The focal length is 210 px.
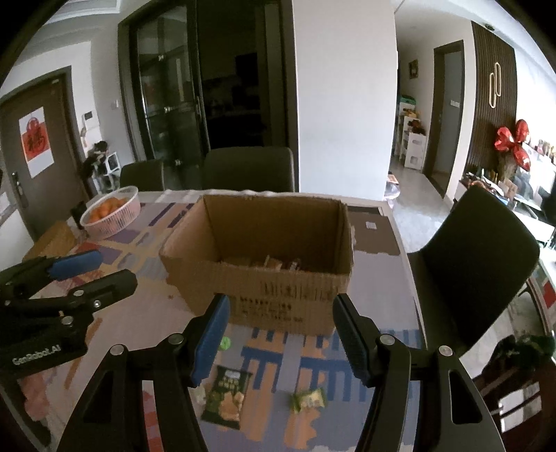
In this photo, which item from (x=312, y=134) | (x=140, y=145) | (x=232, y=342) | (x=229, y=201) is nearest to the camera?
(x=232, y=342)

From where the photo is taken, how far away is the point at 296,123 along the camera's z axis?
1458 mm

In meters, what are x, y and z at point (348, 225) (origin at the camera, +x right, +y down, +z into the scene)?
(0.078, -0.016, 0.242)

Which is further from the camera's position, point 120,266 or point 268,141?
point 268,141

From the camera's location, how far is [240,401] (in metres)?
0.204

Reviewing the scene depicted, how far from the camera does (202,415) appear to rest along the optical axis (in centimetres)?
18.8

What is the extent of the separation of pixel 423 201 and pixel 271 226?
2358 mm

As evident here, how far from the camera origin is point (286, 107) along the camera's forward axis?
153.6 centimetres

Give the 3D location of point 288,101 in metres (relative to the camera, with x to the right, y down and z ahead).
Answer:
(0.057, -1.029, 1.364)

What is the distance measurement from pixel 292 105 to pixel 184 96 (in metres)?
1.053

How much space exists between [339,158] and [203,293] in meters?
1.601

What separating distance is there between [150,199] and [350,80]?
1.484 m

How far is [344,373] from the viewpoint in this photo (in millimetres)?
234

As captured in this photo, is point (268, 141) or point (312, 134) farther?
point (268, 141)

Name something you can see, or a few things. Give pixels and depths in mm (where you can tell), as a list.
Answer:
- dark green snack bag (227,396): 207 mm
- small yellow-green wrapped snack (308,398): 202 mm
- cardboard box (264,264)
- tabletop (376,277): 360 mm

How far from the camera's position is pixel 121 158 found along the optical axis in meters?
1.638

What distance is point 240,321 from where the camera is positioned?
0.947 feet

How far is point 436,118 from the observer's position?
6.617 feet
